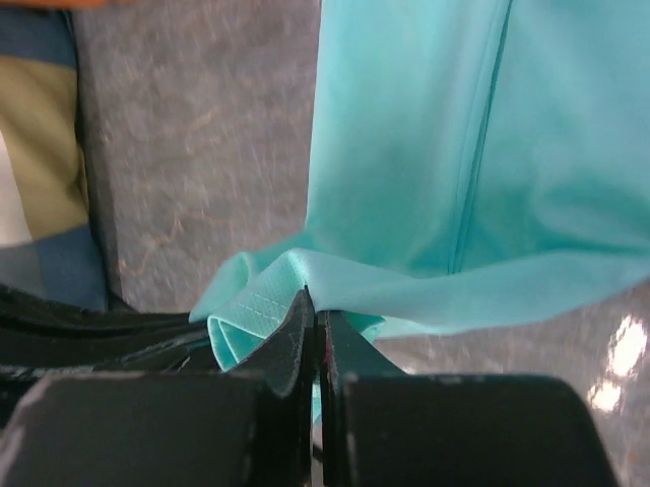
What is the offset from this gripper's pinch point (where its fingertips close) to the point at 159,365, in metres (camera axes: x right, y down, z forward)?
(-0.075, 0.036, 0.037)

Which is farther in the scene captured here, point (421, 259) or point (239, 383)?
point (421, 259)

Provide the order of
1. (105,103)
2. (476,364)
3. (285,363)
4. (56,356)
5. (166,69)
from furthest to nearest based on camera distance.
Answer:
(105,103) → (166,69) → (476,364) → (56,356) → (285,363)

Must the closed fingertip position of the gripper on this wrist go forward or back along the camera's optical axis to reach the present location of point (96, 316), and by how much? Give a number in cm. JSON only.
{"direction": "forward", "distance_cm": 3.4}

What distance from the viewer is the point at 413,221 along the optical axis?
0.827 feet

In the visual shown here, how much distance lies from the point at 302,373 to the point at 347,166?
0.212 m

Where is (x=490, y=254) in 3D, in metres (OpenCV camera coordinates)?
(0.096, 0.006, 0.228)

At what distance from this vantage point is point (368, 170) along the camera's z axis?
0.264m

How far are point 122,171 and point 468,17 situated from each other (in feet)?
1.358

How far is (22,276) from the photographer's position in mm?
459

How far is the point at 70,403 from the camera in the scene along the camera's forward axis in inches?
1.28

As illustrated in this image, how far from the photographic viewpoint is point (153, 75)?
0.386 metres

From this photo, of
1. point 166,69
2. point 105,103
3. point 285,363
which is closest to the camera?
point 285,363

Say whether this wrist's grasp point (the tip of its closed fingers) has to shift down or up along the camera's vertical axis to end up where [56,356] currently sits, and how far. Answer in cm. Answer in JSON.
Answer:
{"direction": "down", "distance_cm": 2.3}

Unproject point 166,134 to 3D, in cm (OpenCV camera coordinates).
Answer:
(-15.8, -11.1, 39.8)

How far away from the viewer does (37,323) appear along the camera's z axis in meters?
0.161

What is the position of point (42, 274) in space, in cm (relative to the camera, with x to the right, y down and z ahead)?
(-34.1, 3.6, 47.6)

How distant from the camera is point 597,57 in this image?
0.174 meters

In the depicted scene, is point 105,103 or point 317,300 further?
point 105,103

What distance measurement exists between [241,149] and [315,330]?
10.45 inches

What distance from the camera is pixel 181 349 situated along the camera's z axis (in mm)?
190

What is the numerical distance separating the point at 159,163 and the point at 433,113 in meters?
0.302

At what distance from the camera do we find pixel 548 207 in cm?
20.1

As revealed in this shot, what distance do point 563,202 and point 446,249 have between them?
67mm

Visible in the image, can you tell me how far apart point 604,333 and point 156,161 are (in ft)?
1.352

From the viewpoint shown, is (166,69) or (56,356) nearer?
(56,356)

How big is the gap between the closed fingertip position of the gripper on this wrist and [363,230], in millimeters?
132
